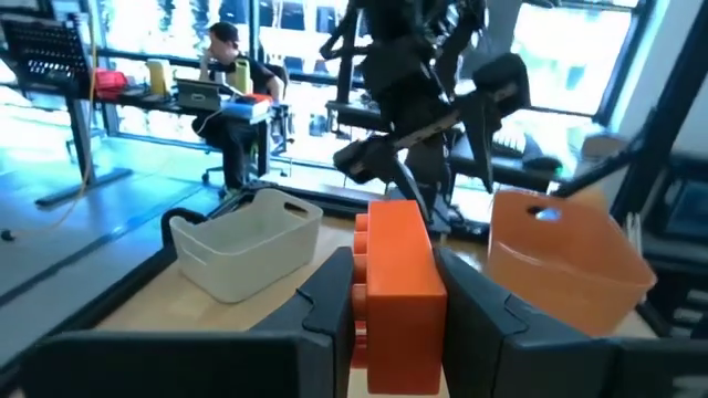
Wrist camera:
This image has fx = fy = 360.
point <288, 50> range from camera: 327 cm
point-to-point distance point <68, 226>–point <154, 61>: 117 cm
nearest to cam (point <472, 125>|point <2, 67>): Point <472, 125>
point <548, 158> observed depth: 106 cm
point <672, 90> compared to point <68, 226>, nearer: Point <672, 90>
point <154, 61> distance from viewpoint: 211 cm
